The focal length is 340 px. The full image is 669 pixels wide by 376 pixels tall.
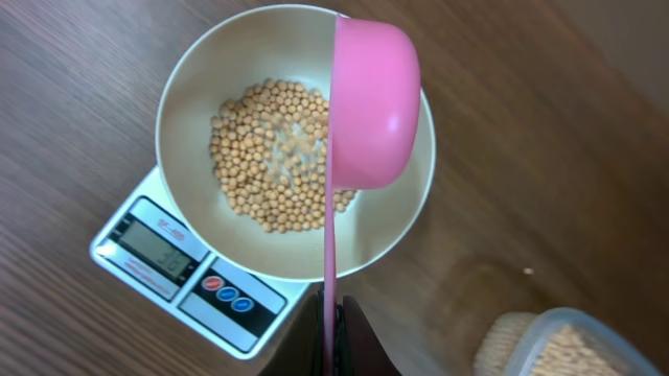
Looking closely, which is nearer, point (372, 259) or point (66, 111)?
point (372, 259)

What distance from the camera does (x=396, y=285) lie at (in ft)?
1.04

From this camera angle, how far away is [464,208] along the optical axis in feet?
1.11

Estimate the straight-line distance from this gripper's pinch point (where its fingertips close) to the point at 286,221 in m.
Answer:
0.16

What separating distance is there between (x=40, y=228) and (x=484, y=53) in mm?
434

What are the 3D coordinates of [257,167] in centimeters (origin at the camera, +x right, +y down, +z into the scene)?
(-5.4, -1.4, 24.8)

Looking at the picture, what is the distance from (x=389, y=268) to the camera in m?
0.32

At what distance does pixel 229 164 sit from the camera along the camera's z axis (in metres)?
0.24

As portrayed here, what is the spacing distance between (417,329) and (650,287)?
0.29 m

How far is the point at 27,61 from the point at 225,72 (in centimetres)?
16.9

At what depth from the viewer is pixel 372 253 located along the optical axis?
21.1 cm

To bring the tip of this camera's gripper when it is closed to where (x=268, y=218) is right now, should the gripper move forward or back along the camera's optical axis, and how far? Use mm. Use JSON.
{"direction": "forward", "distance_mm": 155}

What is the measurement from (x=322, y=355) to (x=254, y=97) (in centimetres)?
21.5

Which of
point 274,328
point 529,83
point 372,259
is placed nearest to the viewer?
point 372,259

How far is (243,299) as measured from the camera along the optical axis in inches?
10.49

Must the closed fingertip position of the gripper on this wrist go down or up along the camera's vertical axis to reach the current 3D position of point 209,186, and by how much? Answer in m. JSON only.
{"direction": "up", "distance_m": 0.035}

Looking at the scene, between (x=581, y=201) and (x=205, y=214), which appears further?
(x=581, y=201)

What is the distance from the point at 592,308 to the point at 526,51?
290 mm

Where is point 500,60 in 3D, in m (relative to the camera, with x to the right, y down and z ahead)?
(0.181, -0.137, 0.361)

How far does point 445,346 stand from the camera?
0.32 metres

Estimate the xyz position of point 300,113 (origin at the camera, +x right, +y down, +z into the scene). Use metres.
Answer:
(-0.023, -0.056, 0.257)

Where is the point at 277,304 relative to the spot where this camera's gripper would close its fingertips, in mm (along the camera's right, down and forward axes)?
(-42, 59, 175)

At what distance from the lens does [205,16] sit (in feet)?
0.97

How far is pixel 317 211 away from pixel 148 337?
168 mm

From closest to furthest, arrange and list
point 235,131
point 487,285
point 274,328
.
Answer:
point 235,131, point 274,328, point 487,285

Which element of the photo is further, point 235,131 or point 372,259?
point 235,131

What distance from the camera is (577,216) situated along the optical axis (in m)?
0.37
